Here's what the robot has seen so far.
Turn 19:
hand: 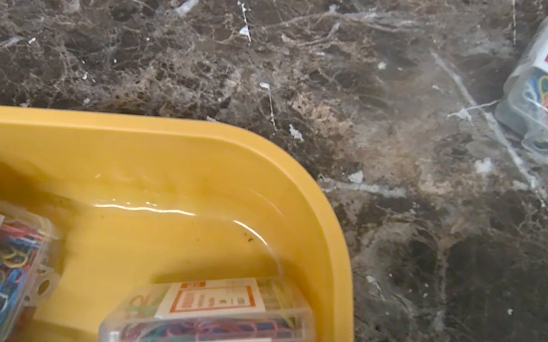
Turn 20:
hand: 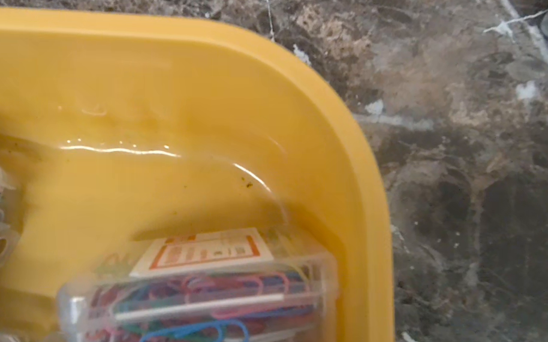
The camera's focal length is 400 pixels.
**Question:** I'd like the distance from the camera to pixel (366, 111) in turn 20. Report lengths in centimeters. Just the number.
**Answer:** 16.7

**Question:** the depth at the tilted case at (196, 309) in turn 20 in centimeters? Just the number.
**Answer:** 9.6

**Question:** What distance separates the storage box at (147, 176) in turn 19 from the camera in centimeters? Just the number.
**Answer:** 16.4

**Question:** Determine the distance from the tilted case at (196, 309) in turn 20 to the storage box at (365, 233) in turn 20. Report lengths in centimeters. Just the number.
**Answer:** 4.4

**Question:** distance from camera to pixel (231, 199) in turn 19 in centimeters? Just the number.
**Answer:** 17.7

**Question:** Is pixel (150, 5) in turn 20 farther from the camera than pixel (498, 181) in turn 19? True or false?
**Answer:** False

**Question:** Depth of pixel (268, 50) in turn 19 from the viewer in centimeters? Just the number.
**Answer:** 21.7

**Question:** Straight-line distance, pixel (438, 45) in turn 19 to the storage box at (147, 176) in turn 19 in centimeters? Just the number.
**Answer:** 16.2

